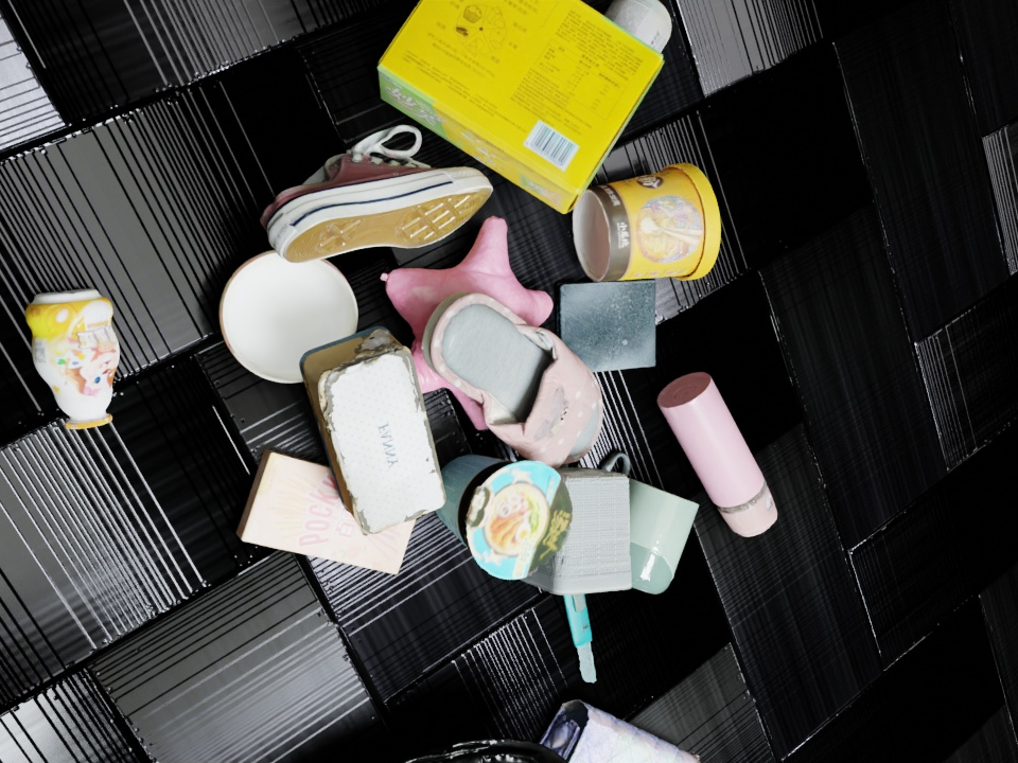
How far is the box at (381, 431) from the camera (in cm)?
84.0
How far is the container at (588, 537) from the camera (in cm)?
97.8
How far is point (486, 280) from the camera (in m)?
0.881
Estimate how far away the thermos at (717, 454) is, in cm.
110.0
